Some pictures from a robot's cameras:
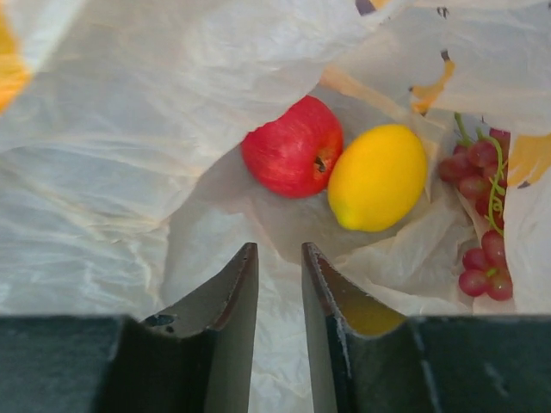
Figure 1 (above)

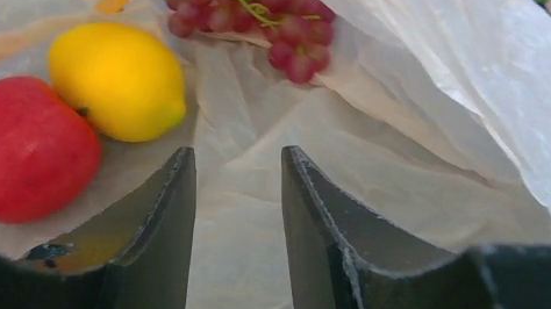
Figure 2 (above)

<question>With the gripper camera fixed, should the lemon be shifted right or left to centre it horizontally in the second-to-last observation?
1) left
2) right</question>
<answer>1</answer>
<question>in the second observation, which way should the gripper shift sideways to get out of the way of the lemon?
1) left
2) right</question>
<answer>2</answer>
